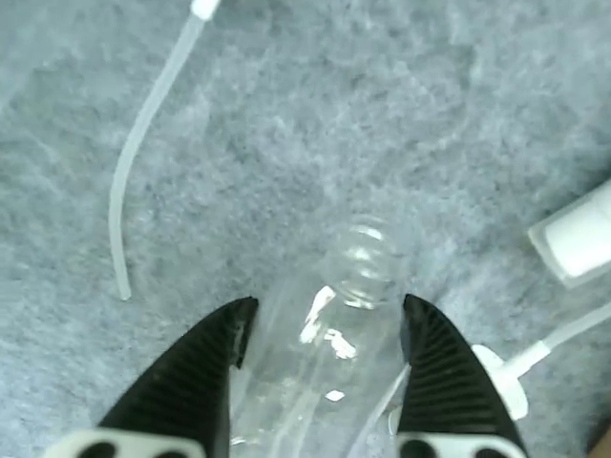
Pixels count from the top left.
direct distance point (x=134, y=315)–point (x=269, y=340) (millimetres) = 47
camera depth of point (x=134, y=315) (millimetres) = 143
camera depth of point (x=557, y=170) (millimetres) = 107
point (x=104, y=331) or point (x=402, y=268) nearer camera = point (x=402, y=268)
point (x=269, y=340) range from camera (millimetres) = 135
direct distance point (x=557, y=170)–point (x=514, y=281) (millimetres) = 34
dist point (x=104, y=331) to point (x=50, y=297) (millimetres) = 20
